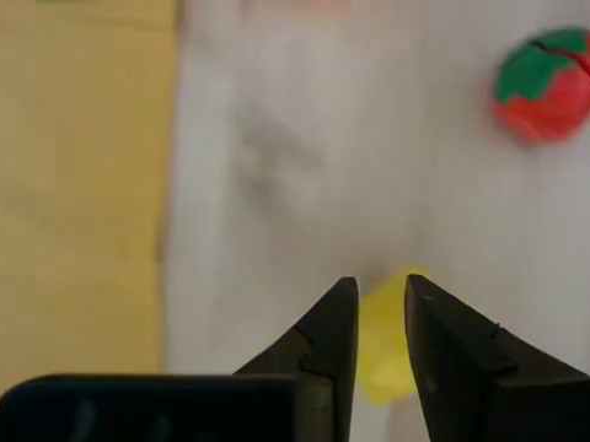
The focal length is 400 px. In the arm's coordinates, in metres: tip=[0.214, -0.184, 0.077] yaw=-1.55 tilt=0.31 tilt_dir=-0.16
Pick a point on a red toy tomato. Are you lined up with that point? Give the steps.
Red toy tomato: pixel (556, 74)
Spot straight below the gripper: (350, 262)
Offset right in the image ≈ 0.075 m
Offset up in the image ≈ 0.072 m
Image right, in the arm's axes = (cos(yaw), sin(yaw)) = (cos(-1.55), sin(-1.55)) = (0.021, -1.000)
Image up, in the arm's axes = (-sin(yaw), cos(yaw)) = (1.000, 0.021)
Move = offset right × image right + offset up × image up = 0.075 × (0.021, -1.000) + 0.072 × (1.000, 0.021) = (0.074, -0.073) m
Target = tip + move = (0.214, -0.184) + (0.074, -0.073) = (0.288, -0.257) m
Length of the move = √(0.074² + (-0.073)²) = 0.104 m
Lined up (within 0.02 m)? 0.104 ≥ 0.02, so no
